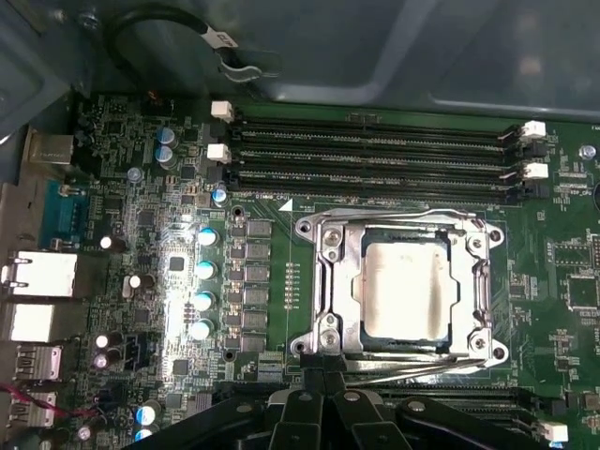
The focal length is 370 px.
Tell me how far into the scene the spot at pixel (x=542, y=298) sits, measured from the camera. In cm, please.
18.2 cm
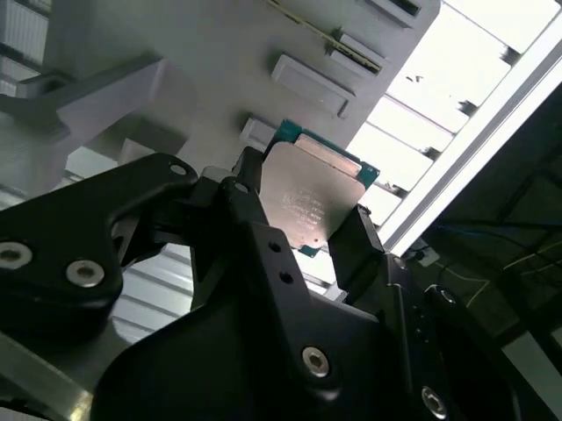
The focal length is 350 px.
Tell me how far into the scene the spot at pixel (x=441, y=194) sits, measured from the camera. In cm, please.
28.6 cm
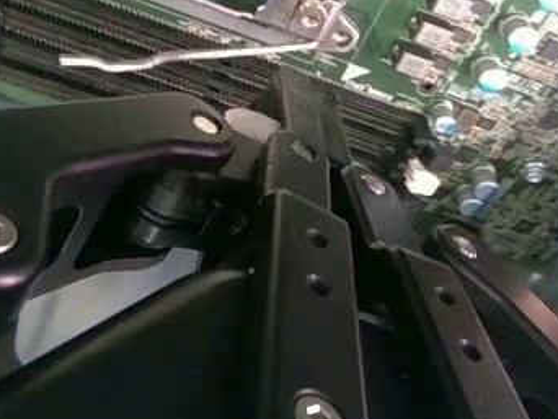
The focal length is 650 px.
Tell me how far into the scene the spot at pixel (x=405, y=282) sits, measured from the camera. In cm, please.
9.7 cm
